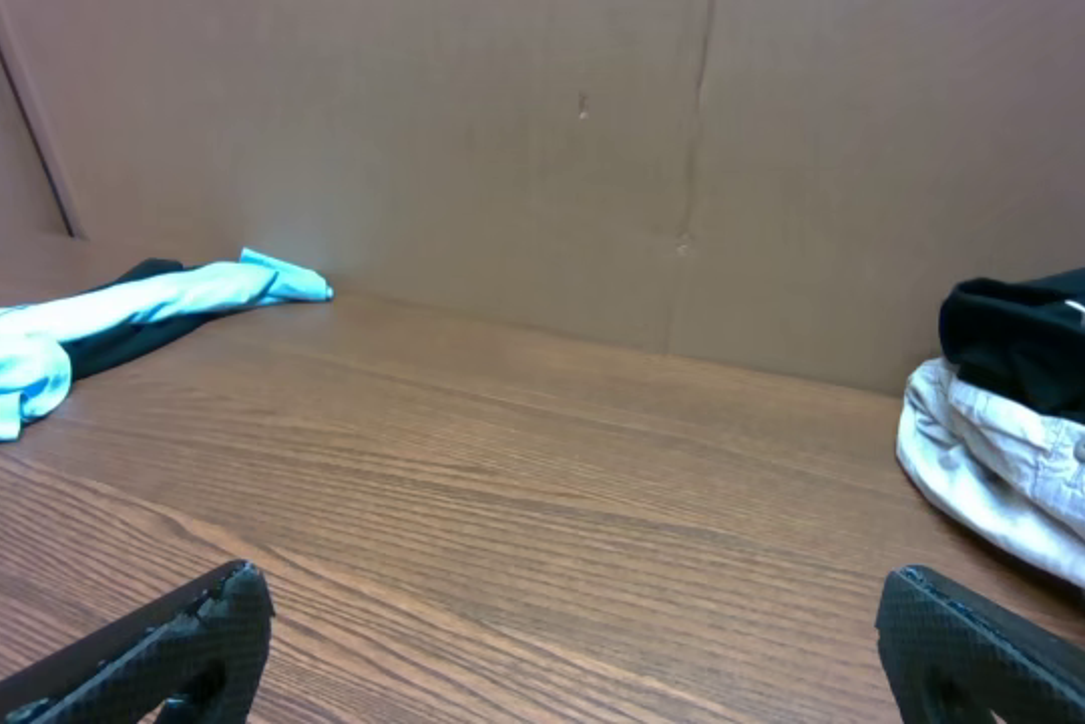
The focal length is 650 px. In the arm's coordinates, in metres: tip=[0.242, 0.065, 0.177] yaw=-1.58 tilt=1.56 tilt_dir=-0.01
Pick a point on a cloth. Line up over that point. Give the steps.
Cloth: pixel (1009, 465)
Going straight down, the gripper lands: below the picture
Gap right in the picture ≈ 0.263 m
Gap up in the picture ≈ 0.246 m
Picture right, in the arm's axes = (cos(yaw), sin(yaw)) = (cos(-1.58), sin(-1.58)) = (-0.009, -1.000)
Picture up, in the arm's axes = (-sin(yaw), cos(yaw)) = (1.000, -0.009)
Move = gap right * picture right + gap up * picture up = 0.263 * (-0.009, -1.000) + 0.246 * (1.000, -0.009) = (0.244, -0.265) m
Goal = tip + move = (0.242, 0.065) + (0.244, -0.265) = (0.486, -0.200) m
Distance to move = sqrt(0.244^2 + (-0.265)^2) = 0.360 m
Lined up before moving (within 0.02 m)? 0.360 >= 0.02, so no
